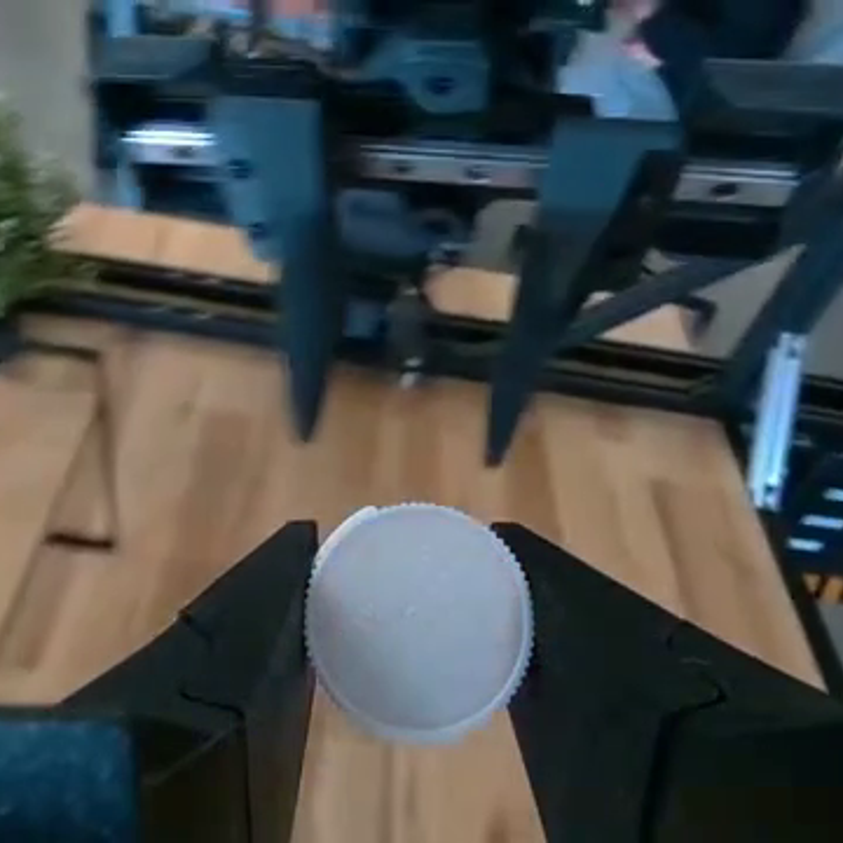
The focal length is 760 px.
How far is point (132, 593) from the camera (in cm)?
50.4
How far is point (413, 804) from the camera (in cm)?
44.0
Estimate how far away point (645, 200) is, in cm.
20.1
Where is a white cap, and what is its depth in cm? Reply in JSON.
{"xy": [417, 598], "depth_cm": 8.2}
